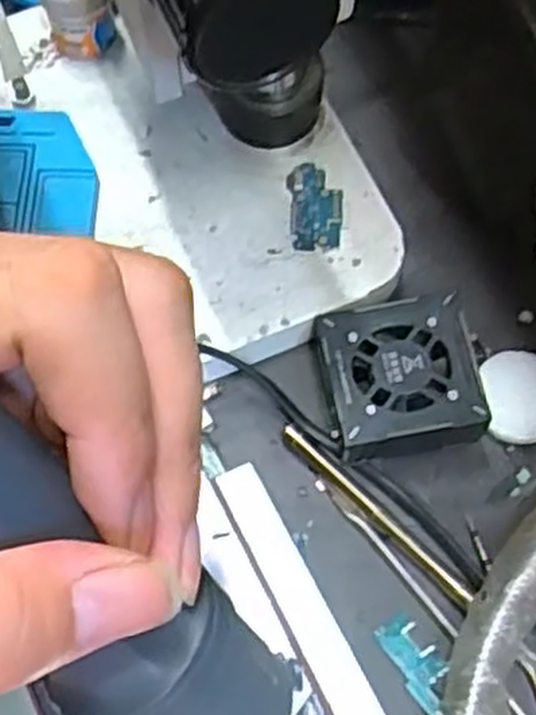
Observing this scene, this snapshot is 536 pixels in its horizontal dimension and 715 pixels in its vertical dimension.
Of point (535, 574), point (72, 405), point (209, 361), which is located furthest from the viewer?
point (209, 361)

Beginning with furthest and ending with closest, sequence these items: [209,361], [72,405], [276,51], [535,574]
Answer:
[209,361], [535,574], [276,51], [72,405]

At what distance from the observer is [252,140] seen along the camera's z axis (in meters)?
0.399

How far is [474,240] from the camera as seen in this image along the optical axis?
0.402 meters

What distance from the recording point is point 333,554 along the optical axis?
351 millimetres

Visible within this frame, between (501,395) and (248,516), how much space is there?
133 millimetres

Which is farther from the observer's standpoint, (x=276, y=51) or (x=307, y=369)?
(x=307, y=369)

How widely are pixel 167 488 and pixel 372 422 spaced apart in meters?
0.186

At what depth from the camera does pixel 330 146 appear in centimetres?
39.2

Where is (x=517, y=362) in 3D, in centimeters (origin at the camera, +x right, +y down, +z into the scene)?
(10.1, 0.3, 37.4)

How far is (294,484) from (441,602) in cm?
7.3

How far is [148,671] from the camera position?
0.168 metres

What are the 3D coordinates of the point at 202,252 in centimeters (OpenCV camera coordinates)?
(-2.7, -4.3, 37.3)

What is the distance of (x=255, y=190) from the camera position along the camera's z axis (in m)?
0.387

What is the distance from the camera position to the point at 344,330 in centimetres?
35.8

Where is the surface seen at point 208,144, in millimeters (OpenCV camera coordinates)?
(-26, -92, 396)

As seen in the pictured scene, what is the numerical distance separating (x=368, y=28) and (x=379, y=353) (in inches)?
6.76

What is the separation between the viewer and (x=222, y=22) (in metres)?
0.247

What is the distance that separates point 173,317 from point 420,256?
25.1cm

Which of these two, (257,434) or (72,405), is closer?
(72,405)

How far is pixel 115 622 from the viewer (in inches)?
5.88

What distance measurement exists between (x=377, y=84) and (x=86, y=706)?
34.1 cm

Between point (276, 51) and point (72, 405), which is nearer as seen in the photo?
point (72, 405)
